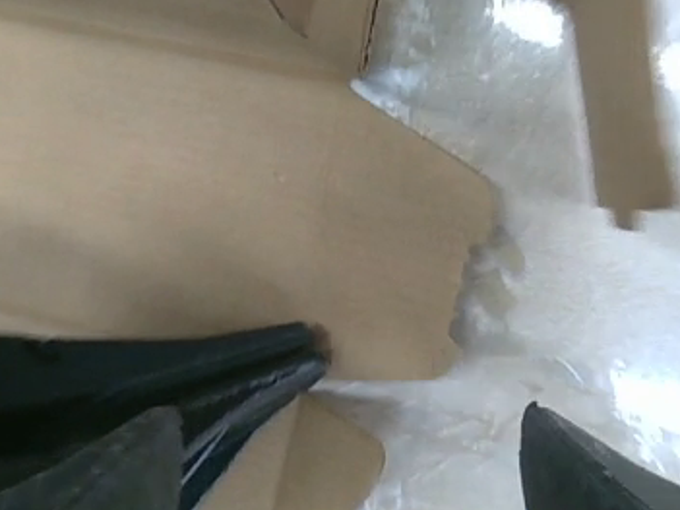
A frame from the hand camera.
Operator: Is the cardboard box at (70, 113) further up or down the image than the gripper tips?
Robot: up
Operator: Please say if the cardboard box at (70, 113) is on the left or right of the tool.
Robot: left
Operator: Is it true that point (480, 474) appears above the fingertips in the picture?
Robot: nope
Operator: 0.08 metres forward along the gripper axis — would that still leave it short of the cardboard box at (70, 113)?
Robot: yep
